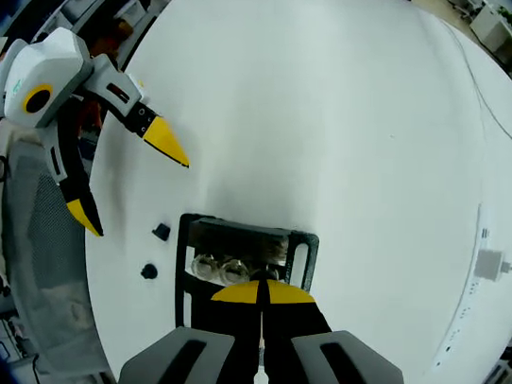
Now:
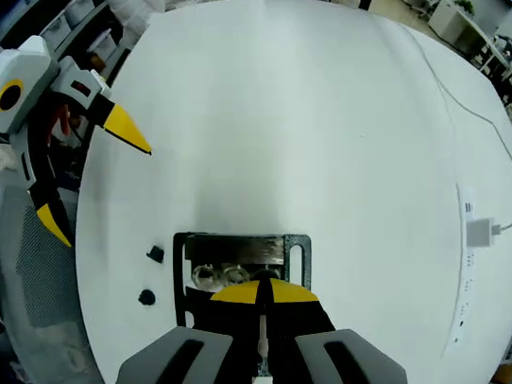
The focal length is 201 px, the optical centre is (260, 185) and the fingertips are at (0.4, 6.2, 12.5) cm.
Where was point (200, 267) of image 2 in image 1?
[201, 256]
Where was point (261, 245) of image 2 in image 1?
[265, 243]
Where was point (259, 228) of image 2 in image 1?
[269, 219]
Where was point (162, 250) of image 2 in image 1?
[168, 228]
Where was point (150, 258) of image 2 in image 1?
[156, 235]
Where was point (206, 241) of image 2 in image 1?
[208, 232]
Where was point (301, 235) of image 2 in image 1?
[310, 234]
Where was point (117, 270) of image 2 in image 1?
[124, 242]
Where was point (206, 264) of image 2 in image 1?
[207, 255]
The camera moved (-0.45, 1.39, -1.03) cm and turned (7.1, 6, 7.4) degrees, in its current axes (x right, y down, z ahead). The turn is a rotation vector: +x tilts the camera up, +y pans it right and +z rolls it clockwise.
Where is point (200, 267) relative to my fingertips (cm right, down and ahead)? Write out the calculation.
In image 1: (201, 256)
Lens distortion: small
Without the rotation = (201, 256) rotated by (-7.1, -6, -7.4) degrees = (186, 298)
Parallax in y = 298 - 267 = 31 px
Pixels from centre = 298 - 185 = 113 px
Depth = (focal length · move down - pixels from centre · move ahead) / parallax = (201 · 1.39 - 113 · (-1.03)) / 31 = (279.39 - (-116.39)) / 31 = 395.78 / 31 = 12.8 cm
Right of the camera ≈ -4.1 cm
Down from the camera ≈ 5.7 cm
Offset = (right, down, depth) - fingertips = (-4.1, 5.7, 12.8) - (0.4, 6.2, 12.5) = (-4.5, -0.5, 0.3) cm
Between the fingers? maybe
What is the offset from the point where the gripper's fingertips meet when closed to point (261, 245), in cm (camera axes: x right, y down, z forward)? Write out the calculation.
In image 1: (265, 243)
Lens distortion: small
Without the rotation = (265, 243) rotated by (-7.1, -6, -7.4) degrees = (253, 271)
Parallax in y = 271 - 245 = 26 px
Pixels from centre = 271 - 185 = 86 px
Depth = (focal length · move down - pixels from centre · move ahead) / parallax = (201 · 1.39 - 86 · (-1.03)) / 26 = (279.39 - (-88.58)) / 26 = 367.97 / 26 = 14.2 cm
Right of the camera ≈ 0.1 cm
Down from the camera ≈ 4.4 cm
Offset = (right, down, depth) - fingertips = (0.1, 4.4, 14.2) - (0.4, 6.2, 12.5) = (-0.3, -1.8, 1.7) cm
Between the fingers? no
